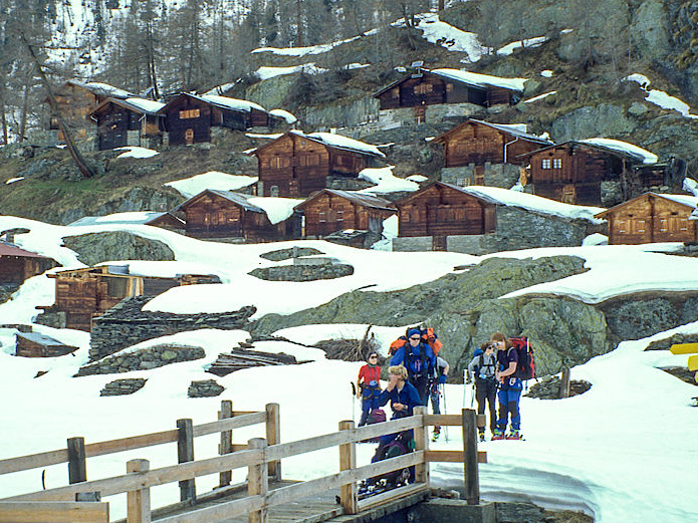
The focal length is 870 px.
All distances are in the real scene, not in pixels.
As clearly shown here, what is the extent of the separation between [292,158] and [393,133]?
12.9 m

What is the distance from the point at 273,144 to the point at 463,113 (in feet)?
56.9

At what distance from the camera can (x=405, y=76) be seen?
77.2 metres

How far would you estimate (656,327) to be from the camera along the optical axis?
26.6 meters

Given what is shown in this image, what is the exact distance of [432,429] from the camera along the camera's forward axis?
17182mm

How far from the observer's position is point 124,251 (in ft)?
173

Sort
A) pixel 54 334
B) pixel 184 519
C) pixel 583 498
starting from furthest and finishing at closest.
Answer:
pixel 54 334
pixel 583 498
pixel 184 519

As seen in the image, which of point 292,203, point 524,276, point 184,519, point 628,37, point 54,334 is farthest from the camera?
point 628,37

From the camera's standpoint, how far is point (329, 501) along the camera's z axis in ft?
38.3

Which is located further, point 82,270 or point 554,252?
point 82,270

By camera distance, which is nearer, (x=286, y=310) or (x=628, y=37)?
(x=286, y=310)

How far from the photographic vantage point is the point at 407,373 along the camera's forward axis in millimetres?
12971

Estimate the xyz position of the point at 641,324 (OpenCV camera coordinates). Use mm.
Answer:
(8656, 1897, 26761)

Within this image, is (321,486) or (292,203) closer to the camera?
(321,486)

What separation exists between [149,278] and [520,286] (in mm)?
21053

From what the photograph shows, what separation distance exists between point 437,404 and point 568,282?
15065 mm

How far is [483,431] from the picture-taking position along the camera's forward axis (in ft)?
47.3

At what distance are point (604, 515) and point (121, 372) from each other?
74.7ft

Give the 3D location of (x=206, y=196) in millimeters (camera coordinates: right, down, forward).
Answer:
(-9598, -4393, 58159)

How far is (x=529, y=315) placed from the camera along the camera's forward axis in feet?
86.1

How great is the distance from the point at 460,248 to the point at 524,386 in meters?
27.9

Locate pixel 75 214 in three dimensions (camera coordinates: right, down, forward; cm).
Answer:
(-2181, -379, 6819)

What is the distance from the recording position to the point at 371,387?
13138mm
